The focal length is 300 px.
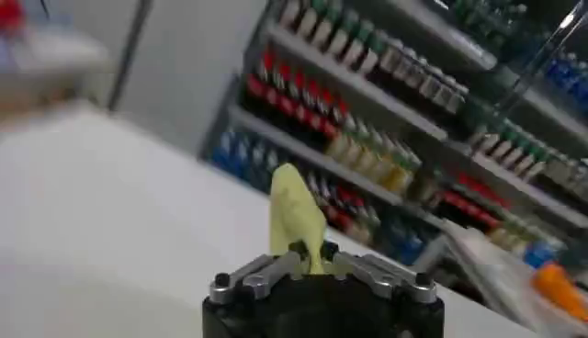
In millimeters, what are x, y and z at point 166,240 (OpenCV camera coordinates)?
(-170, 89, 401)

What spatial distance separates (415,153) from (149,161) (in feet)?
4.27

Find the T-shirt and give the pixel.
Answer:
(294, 216)

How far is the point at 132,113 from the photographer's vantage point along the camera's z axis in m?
1.87

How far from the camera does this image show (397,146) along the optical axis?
1439 millimetres

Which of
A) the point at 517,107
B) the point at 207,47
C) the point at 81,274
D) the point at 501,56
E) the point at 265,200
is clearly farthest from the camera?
the point at 207,47

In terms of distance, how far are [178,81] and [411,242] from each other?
1.58 meters

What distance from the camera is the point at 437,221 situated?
1363mm

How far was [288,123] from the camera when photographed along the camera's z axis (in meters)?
1.34

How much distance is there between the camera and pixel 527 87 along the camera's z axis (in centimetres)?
115.9

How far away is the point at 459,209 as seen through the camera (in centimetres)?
151.9

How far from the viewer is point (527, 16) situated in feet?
3.99

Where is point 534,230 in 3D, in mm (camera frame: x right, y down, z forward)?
(1263, 306, 1586)

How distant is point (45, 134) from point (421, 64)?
1.28m

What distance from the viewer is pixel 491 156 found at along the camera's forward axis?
1434 mm

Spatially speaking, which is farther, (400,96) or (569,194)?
(569,194)

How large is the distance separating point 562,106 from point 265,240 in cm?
160.0
